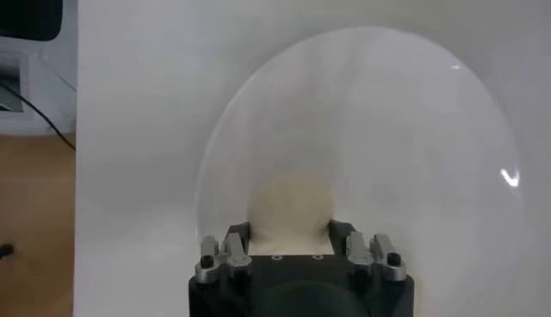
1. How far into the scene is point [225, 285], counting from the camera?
Approximately 5.6 in
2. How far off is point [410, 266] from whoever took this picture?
Approximately 11.0 in
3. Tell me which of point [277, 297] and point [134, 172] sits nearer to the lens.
Point [277, 297]
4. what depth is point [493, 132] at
Approximately 10.7 in
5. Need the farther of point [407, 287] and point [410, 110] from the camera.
Point [410, 110]
